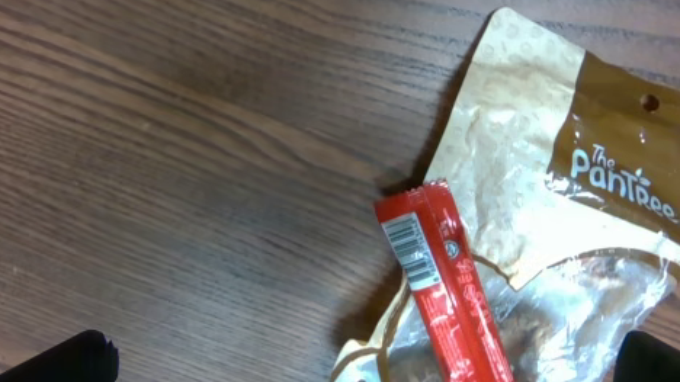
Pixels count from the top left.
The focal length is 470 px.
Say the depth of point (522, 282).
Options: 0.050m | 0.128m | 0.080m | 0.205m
0.205m
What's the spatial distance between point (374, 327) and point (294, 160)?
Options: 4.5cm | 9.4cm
9.4cm
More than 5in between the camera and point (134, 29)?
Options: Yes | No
Yes
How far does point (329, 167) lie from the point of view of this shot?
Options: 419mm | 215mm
215mm
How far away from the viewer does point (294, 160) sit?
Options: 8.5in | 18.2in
8.5in
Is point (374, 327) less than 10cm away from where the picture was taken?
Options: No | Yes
No
